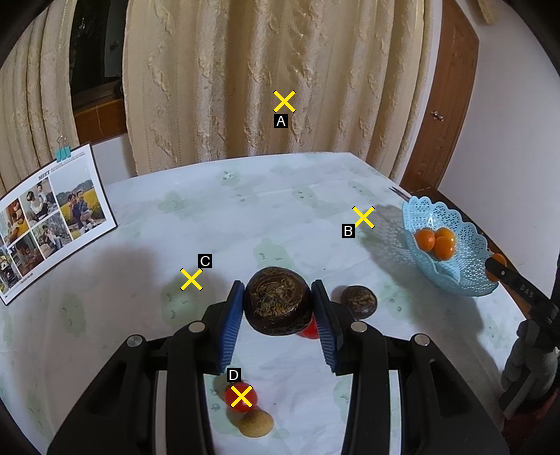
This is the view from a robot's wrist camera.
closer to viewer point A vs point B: point B
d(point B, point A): 18 inches
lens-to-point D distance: 5 inches
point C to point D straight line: 6 inches
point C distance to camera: 9 inches
